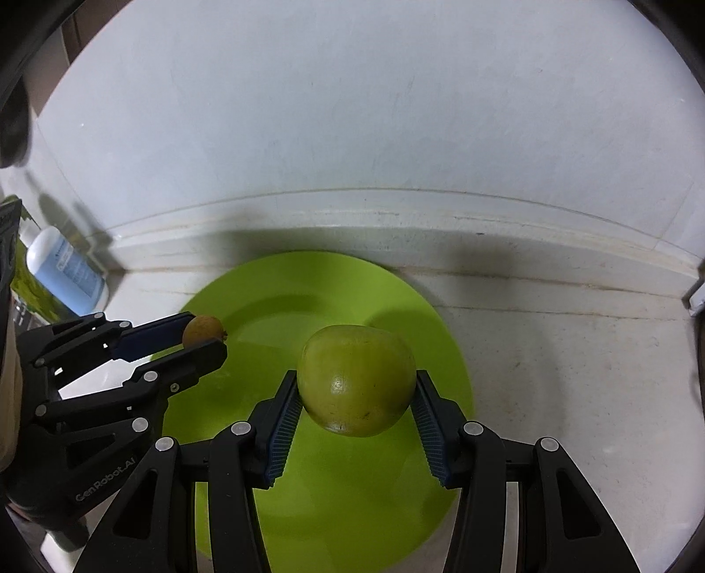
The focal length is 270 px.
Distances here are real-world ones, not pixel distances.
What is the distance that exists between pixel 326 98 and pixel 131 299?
0.912 feet

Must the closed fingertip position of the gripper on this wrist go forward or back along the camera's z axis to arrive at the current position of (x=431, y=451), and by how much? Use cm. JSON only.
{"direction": "back", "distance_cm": 5.1}

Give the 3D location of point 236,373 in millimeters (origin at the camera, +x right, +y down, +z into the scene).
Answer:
(-79, 47, 164)

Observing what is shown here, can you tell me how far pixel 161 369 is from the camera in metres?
0.099

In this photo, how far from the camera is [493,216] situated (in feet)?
0.504

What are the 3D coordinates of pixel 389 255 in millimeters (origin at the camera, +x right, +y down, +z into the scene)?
(23, -33, 188)

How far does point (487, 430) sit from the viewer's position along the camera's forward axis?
0.072 metres

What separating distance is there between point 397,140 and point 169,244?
210 millimetres

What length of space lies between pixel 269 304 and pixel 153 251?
15.5cm

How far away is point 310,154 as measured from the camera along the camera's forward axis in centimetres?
14.2

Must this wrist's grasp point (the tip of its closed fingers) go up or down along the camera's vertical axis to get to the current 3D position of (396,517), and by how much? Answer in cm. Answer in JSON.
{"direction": "down", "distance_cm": 7.0}

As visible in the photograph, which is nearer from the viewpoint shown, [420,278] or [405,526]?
[405,526]

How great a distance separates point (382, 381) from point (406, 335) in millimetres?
68

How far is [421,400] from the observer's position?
97 millimetres

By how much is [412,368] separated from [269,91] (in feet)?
0.500

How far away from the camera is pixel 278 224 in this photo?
179 mm

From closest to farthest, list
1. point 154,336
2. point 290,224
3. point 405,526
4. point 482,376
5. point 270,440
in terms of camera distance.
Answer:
1. point 270,440
2. point 405,526
3. point 154,336
4. point 482,376
5. point 290,224

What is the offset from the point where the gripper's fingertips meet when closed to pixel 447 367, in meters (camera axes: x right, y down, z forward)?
(0.048, -0.002, 0.009)

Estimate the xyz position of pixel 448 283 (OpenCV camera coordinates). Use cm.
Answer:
(6.7, -1.4, 18.9)

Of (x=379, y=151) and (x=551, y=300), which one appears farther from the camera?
(x=551, y=300)

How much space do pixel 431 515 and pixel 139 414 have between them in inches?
5.40

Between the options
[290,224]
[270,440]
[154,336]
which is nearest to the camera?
[270,440]

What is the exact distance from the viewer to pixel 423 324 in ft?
0.506

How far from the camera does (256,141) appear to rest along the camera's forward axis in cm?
13.4

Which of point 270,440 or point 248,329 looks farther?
point 248,329

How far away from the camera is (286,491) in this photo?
123 millimetres

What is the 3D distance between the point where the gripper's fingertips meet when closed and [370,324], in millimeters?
44
